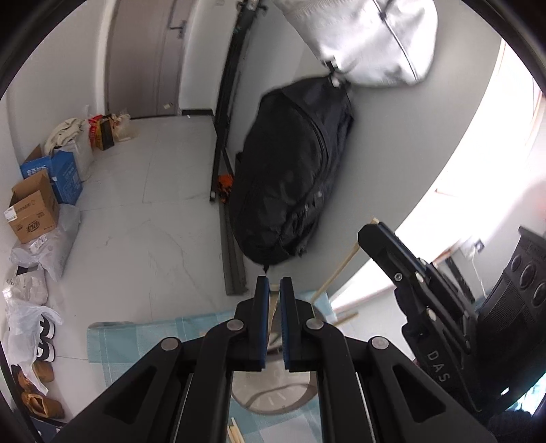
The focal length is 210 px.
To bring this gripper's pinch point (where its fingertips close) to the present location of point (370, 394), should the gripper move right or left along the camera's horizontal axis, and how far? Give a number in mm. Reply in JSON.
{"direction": "right", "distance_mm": 34}

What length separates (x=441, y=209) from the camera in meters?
0.34

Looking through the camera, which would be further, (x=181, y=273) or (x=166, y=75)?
(x=166, y=75)

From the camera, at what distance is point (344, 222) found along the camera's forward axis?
0.42m

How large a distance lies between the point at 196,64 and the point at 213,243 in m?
1.87

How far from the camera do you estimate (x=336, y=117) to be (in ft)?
1.03

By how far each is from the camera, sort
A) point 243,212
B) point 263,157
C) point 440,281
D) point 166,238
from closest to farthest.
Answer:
point 440,281 < point 263,157 < point 243,212 < point 166,238

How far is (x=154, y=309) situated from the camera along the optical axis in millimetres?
655

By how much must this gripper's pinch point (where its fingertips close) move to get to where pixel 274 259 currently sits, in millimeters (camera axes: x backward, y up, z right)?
(-392, -31, 5)

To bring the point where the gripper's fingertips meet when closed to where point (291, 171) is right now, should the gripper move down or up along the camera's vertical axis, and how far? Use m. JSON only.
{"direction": "up", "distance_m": 0.137}

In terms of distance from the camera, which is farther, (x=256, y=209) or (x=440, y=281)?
(x=256, y=209)

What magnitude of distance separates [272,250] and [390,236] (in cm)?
38.7

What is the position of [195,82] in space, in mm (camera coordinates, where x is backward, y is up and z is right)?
(-1638, 1535, -787)

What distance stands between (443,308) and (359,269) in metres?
0.33

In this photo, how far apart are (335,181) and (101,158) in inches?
63.84

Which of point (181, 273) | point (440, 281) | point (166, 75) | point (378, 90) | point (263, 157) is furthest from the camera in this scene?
point (166, 75)

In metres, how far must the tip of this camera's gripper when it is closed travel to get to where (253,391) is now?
0.14

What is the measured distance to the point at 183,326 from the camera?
291mm

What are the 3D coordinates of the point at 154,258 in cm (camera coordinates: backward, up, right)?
(-78.8, -11.0, -50.0)

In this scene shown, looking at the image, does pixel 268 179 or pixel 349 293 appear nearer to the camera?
pixel 268 179

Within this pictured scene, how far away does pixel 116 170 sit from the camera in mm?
1067

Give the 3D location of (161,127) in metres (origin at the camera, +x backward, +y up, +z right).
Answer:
(-1.569, 0.968, -1.026)

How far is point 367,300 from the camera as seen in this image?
882 mm

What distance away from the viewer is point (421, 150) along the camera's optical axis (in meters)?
0.24

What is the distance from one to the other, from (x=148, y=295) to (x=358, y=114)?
0.87m

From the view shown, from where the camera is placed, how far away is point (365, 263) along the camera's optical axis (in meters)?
0.38

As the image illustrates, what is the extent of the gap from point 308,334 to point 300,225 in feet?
1.22
